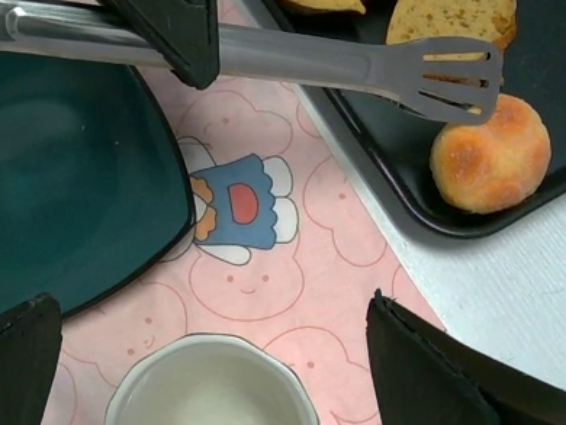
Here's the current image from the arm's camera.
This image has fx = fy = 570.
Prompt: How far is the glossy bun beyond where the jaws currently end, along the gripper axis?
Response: 15.4 centimeters.

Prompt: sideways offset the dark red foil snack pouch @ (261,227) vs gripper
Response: I don't see a dark red foil snack pouch.

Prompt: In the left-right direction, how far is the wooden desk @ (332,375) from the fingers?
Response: No wooden desk in view, so I can't say.

